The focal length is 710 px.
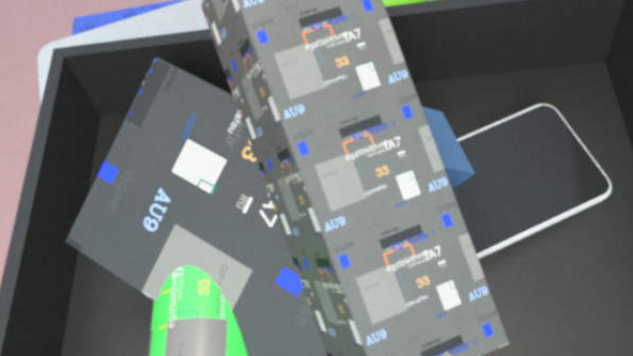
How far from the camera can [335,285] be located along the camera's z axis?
0.32 m

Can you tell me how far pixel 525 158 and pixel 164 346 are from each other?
25.5cm

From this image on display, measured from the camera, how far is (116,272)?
42.0 centimetres

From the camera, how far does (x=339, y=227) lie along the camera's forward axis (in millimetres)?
314

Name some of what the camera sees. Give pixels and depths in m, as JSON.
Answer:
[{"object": "box", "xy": [350, 160], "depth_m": 0.318}]

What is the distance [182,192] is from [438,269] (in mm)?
163

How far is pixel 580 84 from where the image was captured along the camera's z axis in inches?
20.44

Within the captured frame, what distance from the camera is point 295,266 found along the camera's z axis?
1.230 feet

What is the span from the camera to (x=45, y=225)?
0.45 metres

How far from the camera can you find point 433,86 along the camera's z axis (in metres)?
0.54

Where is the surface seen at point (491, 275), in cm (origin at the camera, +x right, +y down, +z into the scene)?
(10.8, 6.0, 45.3)

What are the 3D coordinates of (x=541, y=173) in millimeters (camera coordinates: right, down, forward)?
(142, -3, 467)

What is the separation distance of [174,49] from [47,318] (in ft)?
0.66

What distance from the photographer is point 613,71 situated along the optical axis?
51.1cm
